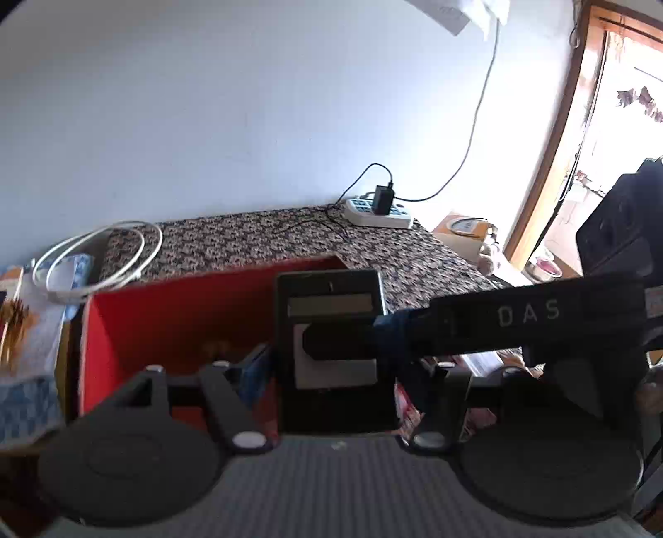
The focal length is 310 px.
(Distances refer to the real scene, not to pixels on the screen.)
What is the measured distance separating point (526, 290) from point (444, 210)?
107.0cm

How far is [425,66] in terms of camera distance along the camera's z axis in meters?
0.681

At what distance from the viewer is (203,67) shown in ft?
1.514

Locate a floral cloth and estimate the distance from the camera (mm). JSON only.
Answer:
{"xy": [257, 244], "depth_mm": 599}

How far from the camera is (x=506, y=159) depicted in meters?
1.089

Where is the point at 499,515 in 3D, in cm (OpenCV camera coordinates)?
(2.7, 4.1, 3.5)

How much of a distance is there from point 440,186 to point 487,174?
0.904 feet

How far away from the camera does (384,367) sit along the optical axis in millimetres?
132

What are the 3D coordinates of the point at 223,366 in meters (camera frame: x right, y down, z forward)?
(-0.041, 0.032, 0.099)

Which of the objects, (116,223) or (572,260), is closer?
(116,223)

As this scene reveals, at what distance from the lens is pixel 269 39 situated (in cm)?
48.6

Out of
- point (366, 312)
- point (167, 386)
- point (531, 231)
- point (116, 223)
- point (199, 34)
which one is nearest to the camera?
point (167, 386)

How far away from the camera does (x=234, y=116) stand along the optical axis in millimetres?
560

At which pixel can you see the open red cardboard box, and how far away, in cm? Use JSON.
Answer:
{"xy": [166, 315], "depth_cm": 29.4}

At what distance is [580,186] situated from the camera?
1.641 m

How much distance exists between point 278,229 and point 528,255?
1.678 metres

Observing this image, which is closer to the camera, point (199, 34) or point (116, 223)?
point (199, 34)

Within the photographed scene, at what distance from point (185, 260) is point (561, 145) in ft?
5.454

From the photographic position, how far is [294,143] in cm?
66.7
